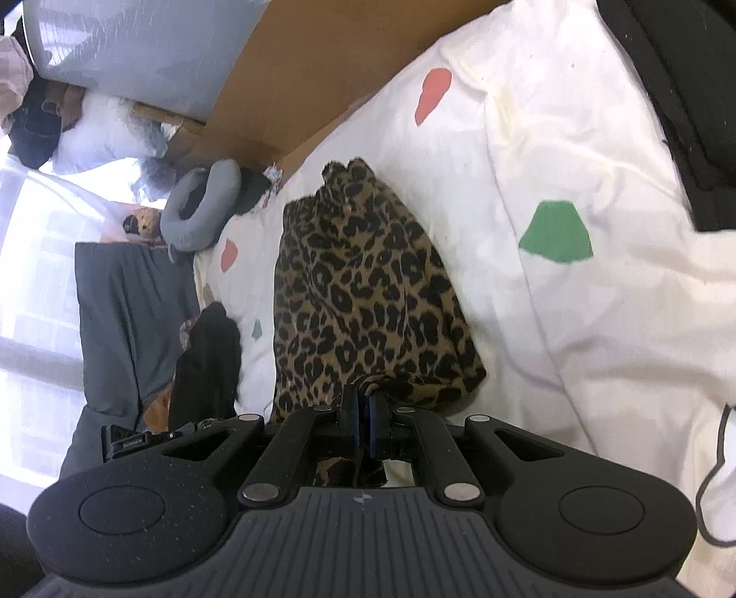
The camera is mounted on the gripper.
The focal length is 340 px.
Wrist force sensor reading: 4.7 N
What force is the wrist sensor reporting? 4.7 N
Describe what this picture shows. A black gripper is at a folded leopard-print cloth lying on a white sheet with coloured shapes, with a grey neck pillow and other soft items in the background.
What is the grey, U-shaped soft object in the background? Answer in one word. Pillow
From the camera's point of view, is the spot at (454,312) more than 4 in away? Yes.
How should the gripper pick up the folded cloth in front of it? Pinch a fold and lift gently
